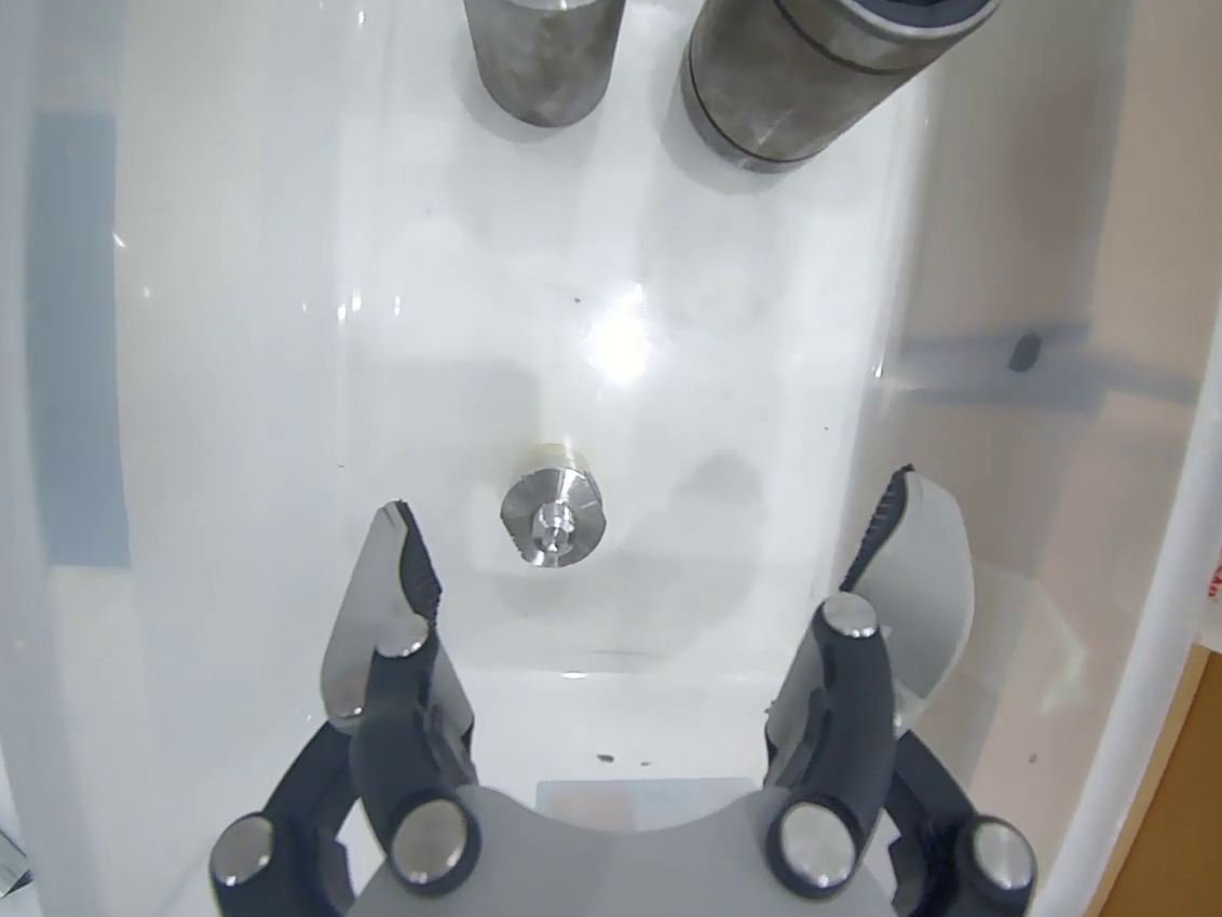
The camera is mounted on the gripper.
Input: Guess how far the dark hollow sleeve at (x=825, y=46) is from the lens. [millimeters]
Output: 95mm
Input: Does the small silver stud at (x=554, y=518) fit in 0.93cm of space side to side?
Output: no
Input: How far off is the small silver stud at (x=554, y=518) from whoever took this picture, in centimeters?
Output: 11.8cm
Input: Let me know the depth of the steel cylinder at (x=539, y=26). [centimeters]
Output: 10.3cm
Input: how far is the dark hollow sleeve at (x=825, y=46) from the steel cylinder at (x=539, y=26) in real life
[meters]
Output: 0.059m
